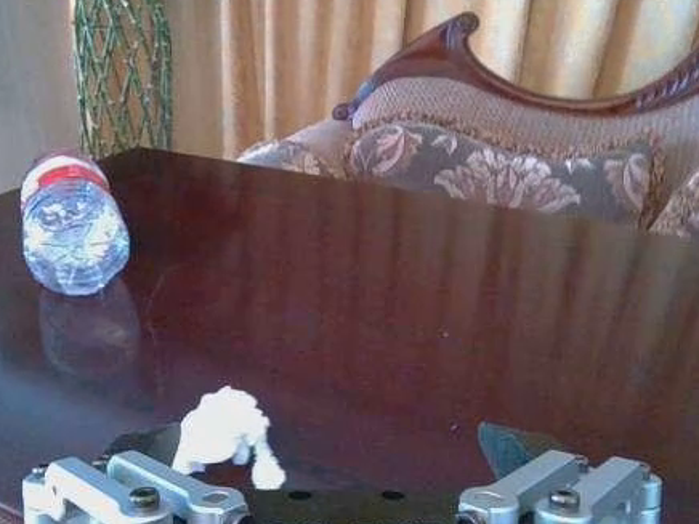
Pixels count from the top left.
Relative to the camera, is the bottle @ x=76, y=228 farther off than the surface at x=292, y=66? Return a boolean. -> false
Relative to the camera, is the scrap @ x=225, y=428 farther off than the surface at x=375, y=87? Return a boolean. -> false
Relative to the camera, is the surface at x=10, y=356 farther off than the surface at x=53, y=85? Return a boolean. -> false
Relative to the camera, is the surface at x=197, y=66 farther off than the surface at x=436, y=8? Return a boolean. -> true
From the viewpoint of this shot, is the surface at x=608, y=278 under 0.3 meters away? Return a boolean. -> false
